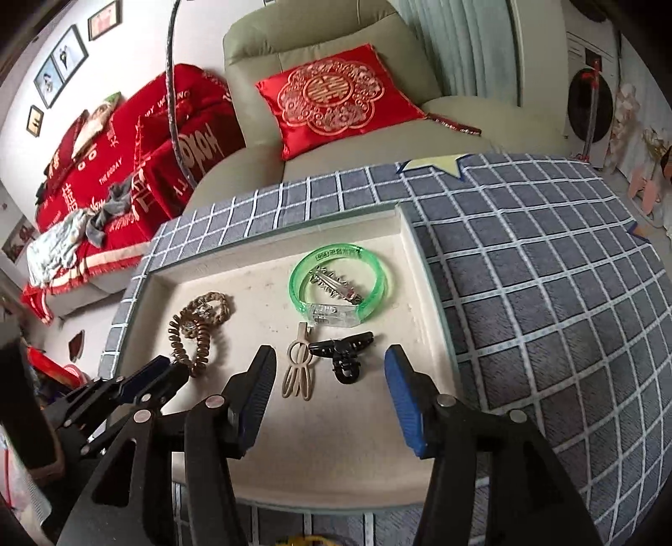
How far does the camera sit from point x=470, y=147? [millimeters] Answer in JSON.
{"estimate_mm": 421}
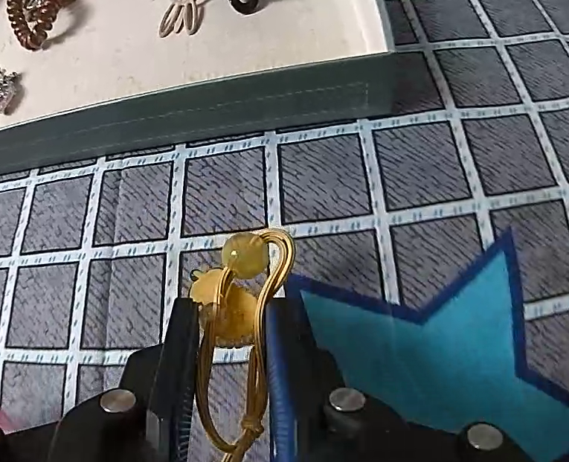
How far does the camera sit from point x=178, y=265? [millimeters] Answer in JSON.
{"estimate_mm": 168}
